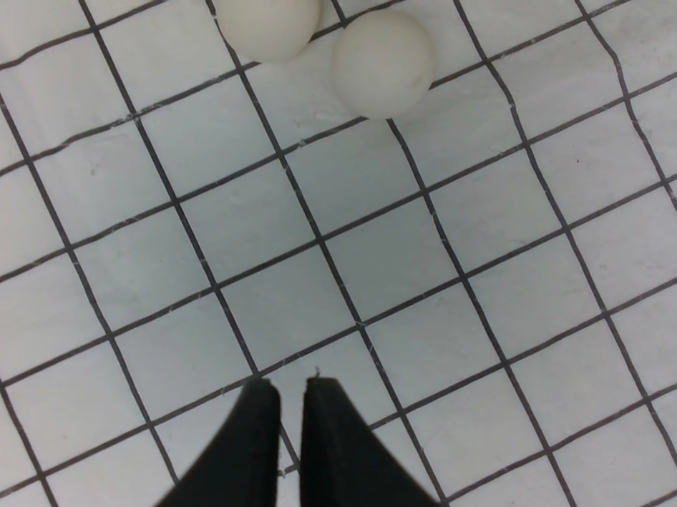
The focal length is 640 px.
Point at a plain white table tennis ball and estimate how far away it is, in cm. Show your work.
Pixel: (385, 47)
Opposite edges: (332, 64), (434, 64)
Size in pixels = 434 - 332 = 102 px
True size: about 3.8 cm
Distance = focal length * true size / size in pixels = 640 * 3.8 / 102 = 23.8 cm
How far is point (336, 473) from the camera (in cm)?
8.2
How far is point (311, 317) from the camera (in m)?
0.263
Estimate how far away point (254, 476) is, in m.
0.081
